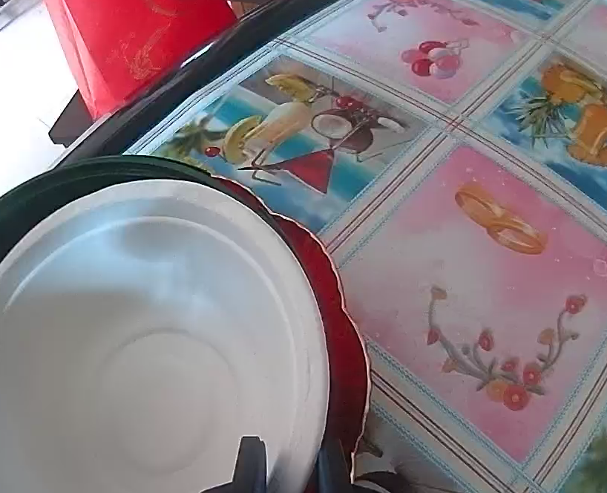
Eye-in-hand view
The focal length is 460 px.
Query: the depth at pixel (605, 99)?
Result: 266 millimeters
Query: the depth at pixel (47, 221)?
Result: 161 millimeters
Query: the depth at pixel (200, 310)?
Result: 174 millimeters
Query: the depth at pixel (442, 64)?
Result: 290 millimeters
Query: the depth at pixel (182, 119)?
Result: 287 millimeters
Query: the depth at pixel (572, 428)?
Result: 167 millimeters
Query: how far is pixel (47, 221) from pixel (182, 119) in real life
Result: 147 millimeters
